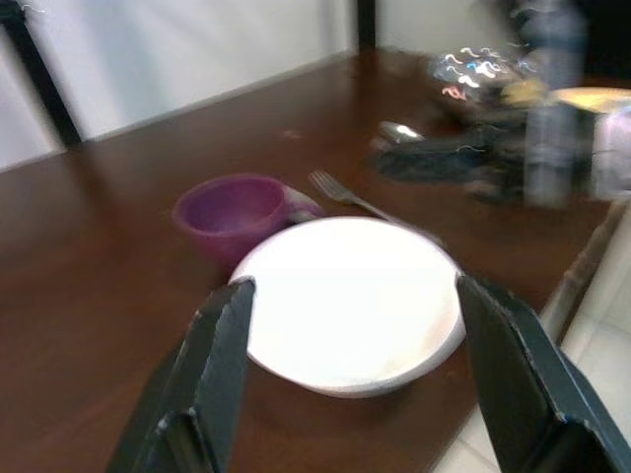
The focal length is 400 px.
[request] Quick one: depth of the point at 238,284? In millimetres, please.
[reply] 101 millimetres.
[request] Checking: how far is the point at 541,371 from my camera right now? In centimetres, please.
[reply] 7.0 centimetres.
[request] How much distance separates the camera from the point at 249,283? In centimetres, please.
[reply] 10.5 centimetres.
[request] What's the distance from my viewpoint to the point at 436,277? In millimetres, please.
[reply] 295 millimetres.
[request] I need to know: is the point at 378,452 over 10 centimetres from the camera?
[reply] Yes.
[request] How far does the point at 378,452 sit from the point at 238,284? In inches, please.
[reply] 7.3 inches.
